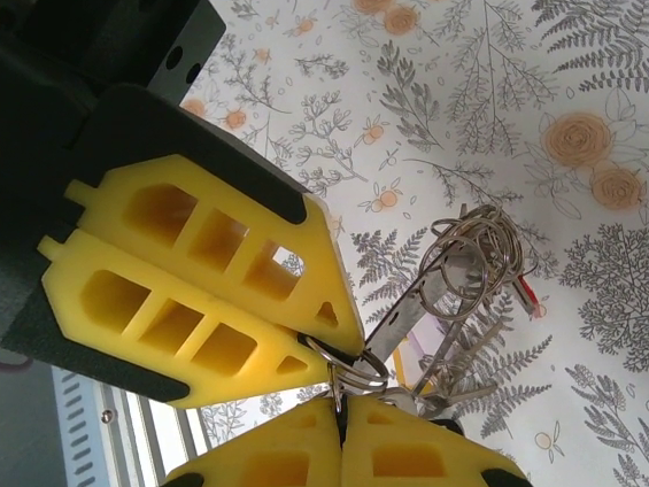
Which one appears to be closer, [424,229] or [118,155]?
[118,155]

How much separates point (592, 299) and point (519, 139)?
11.6cm

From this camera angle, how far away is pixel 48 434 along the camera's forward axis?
37.4cm

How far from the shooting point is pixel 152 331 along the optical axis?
86 millimetres

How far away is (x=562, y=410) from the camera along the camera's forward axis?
0.247 meters

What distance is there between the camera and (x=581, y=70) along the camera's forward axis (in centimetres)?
30.2

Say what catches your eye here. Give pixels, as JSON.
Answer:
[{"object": "keyring", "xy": [361, 373]}]

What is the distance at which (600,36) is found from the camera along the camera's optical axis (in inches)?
11.98

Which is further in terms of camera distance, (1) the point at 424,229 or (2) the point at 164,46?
(1) the point at 424,229

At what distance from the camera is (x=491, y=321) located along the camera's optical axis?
0.275 meters

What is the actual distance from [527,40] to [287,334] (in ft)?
1.067

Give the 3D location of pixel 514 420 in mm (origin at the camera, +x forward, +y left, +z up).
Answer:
(254, -110, -103)

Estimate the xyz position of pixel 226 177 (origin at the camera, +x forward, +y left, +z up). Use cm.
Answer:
(8.0, 1.7, 1.2)

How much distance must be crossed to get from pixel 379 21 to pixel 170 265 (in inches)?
14.26

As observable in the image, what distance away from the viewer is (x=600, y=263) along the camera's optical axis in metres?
0.262

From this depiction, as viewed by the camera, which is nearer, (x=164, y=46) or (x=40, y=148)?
(x=40, y=148)

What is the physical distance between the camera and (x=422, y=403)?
27.1 centimetres

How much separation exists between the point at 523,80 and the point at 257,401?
29.5 centimetres
